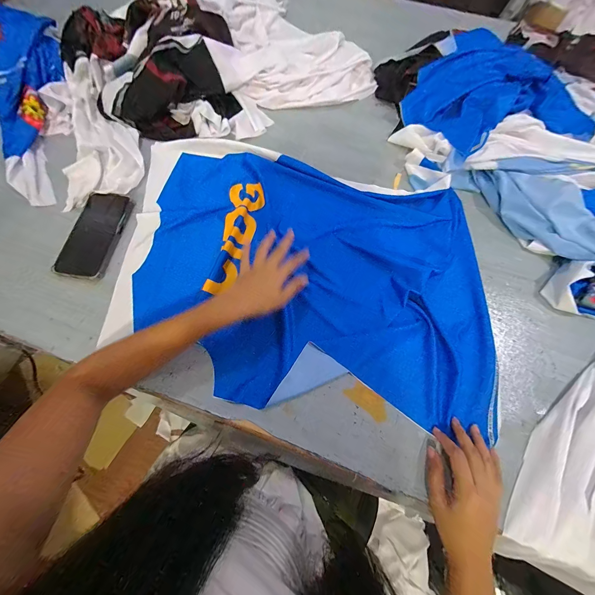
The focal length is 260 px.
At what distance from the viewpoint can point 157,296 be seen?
1.403 ft

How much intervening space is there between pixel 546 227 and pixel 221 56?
73.6 centimetres

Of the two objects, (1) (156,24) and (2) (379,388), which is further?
(1) (156,24)

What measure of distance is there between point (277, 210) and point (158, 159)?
0.902 feet

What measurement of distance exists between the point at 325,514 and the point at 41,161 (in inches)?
33.53

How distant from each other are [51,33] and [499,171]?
3.313 feet

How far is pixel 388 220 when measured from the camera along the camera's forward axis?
1.604 ft

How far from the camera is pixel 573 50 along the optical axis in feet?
2.205

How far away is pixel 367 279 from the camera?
44.4cm

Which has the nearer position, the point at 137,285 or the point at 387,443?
the point at 387,443

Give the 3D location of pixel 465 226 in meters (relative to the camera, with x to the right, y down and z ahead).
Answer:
(0.313, -0.133, 0.485)

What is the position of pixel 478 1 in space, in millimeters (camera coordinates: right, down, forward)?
(992, -1623, 1424)

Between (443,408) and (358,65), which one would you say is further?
(358,65)

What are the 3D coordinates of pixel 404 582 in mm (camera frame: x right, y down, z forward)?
(298, 794, 724)

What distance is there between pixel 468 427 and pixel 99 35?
3.227ft

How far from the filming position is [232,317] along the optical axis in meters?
0.354

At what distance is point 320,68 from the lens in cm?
60.2

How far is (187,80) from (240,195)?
28.8 centimetres

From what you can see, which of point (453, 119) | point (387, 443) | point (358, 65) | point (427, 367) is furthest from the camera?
point (358, 65)

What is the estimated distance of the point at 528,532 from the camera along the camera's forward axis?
32.7cm

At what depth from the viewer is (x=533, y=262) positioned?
0.474m

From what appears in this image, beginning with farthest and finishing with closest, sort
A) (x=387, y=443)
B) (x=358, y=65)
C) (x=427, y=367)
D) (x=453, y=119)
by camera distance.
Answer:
(x=358, y=65) → (x=453, y=119) → (x=427, y=367) → (x=387, y=443)

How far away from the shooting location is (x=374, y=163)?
55.1cm
